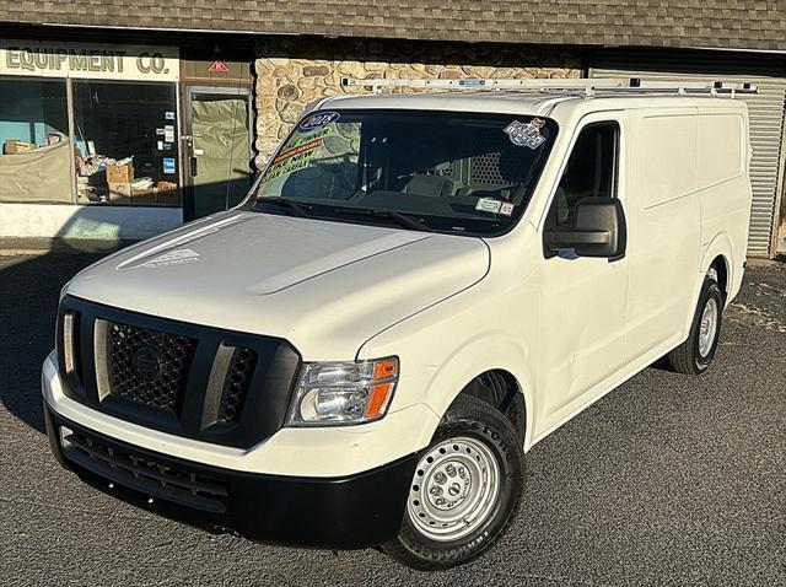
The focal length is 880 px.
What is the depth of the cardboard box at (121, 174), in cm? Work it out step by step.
Endpoints: (106, 173), (132, 173)
Actual span ≈ 37.2 cm
Span in the image = 132 − 106 = 26 px
Distance from the camera = focal length × actual span / span in the image = 880 × 37.2 / 26 = 1259.1 cm
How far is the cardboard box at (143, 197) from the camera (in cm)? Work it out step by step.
Endpoints: (131, 196), (156, 196)
Actual span ≈ 34.4 cm
Span in the image = 156 − 131 = 25 px
Distance from the camera = focal length × actual span / span in the image = 880 × 34.4 / 25 = 1210.9 cm
